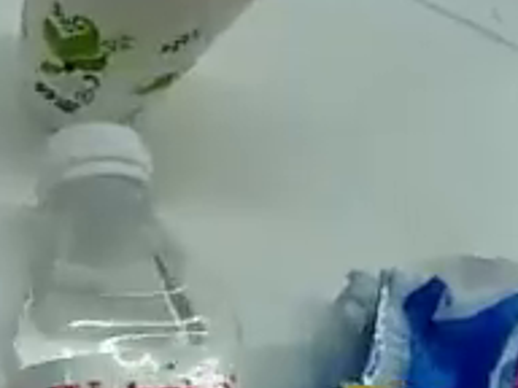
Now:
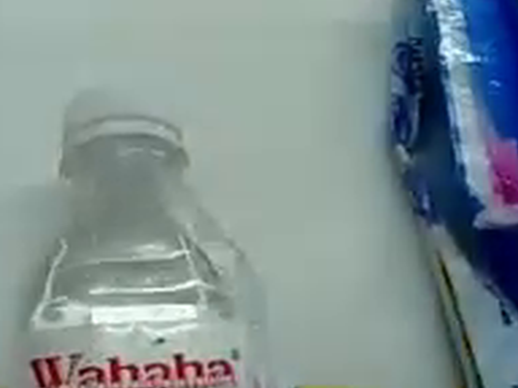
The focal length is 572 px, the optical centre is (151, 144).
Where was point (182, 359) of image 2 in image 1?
moved
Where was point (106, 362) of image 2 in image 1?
moved
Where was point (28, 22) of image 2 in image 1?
out of view
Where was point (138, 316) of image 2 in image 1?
moved
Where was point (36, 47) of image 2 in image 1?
out of view
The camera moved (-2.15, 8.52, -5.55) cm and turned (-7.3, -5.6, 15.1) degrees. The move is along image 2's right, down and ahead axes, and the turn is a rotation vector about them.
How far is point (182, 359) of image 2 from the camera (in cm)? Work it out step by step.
Same point in image 1: it moved, so can't triangulate
Estimated depth ≈ 9.2 cm
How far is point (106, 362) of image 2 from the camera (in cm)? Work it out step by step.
Same point in image 1: it moved, so can't triangulate
Estimated depth ≈ 9.1 cm
